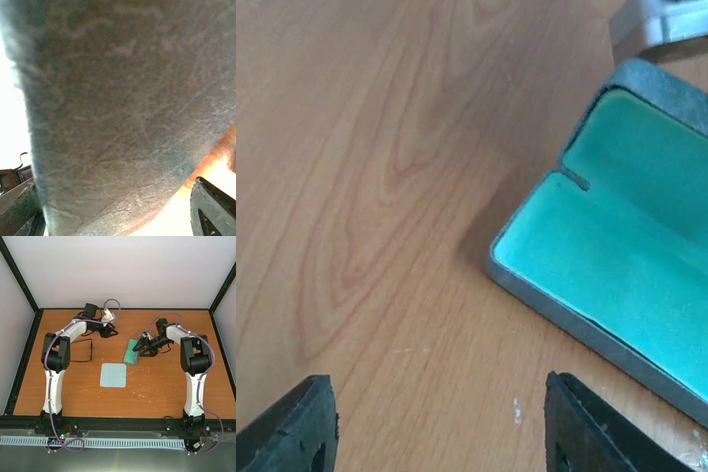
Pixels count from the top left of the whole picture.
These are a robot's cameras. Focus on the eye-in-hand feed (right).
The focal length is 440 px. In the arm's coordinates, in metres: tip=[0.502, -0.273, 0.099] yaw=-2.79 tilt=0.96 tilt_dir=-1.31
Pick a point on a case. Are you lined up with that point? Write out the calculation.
Case: at (663, 272)
Where the gripper would land if lowered vertically: (411, 441)
Error right in the image ≈ 0.121 m
Error up in the image ≈ 0.076 m
Image right, in the arm's axes = (cos(yaw), sin(yaw)) = (cos(-2.79), sin(-2.79)) = (-0.939, -0.344)
Image up, in the arm's axes = (-sin(yaw), cos(yaw)) = (0.344, -0.939)
Move = error right × image right + error up × image up = 0.121 × (-0.939, -0.344) + 0.076 × (0.344, -0.939) = (-0.087, -0.113) m
Goal = tip + move = (0.502, -0.273) + (-0.087, -0.113) = (0.415, -0.386) m
Length of the move = √((-0.087)² + (-0.113)²) = 0.143 m
Lined up (within 0.02 m)? 0.143 ≥ 0.02, so no
